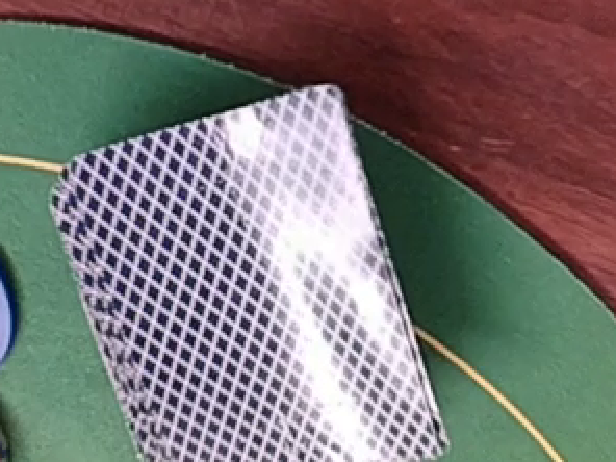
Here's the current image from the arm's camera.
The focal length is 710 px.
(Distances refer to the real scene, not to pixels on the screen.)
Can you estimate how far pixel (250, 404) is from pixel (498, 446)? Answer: Close to 0.069 m.
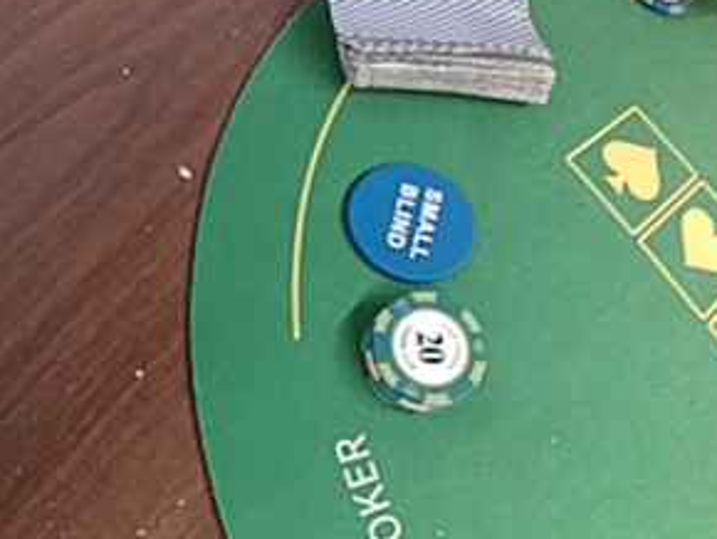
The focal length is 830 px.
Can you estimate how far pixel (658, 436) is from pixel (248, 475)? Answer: Close to 0.154 m.
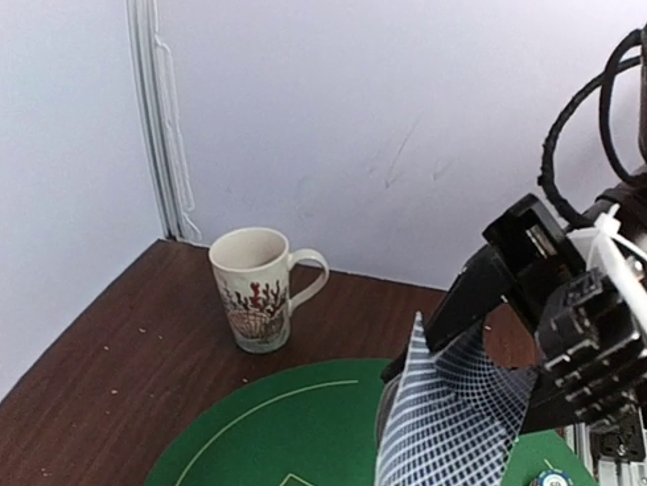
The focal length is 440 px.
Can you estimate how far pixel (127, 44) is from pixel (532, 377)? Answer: Close to 0.744 m.
